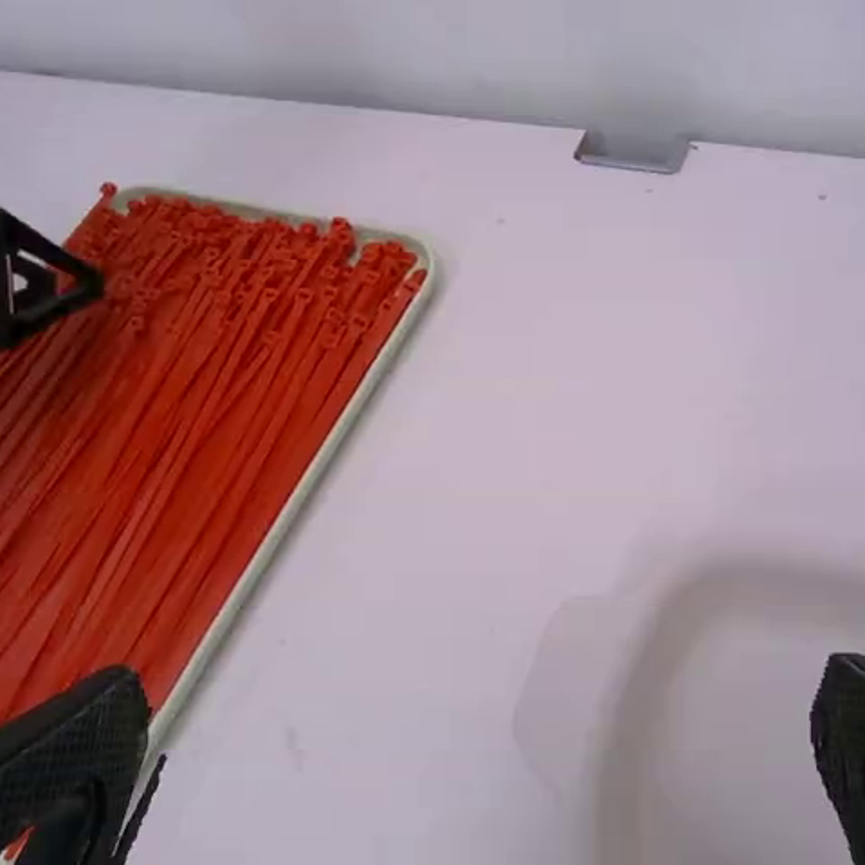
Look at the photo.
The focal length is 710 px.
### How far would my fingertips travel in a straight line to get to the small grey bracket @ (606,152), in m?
roughly 0.398 m

